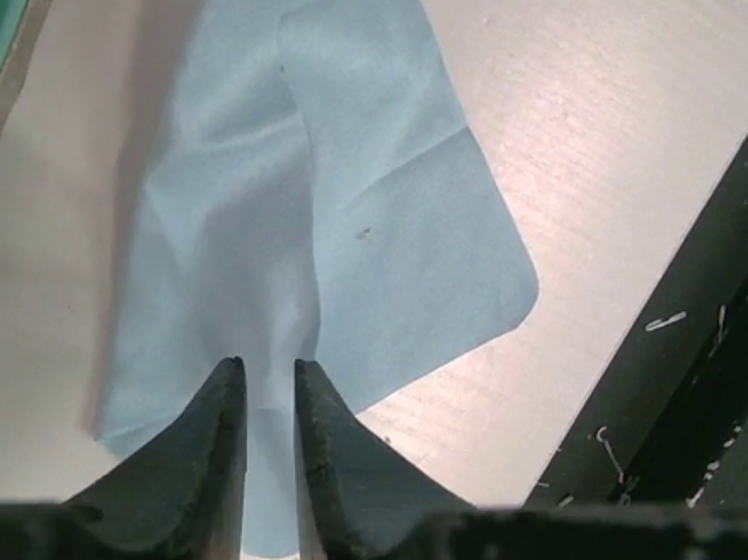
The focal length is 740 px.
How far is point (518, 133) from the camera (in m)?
0.18
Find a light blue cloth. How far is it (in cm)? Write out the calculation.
Position in the image: (329, 251)
Opposite edges: (143, 193), (525, 314)
Span in the image = √((525 − 143)² + (314 − 193)²) = 401 px
Physical span ≈ 10.1 cm
Depth = focal length × physical span / span in the image = 740 × 10.1 / 401 = 18.6 cm
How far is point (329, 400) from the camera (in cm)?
11.7
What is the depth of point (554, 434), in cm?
19.9
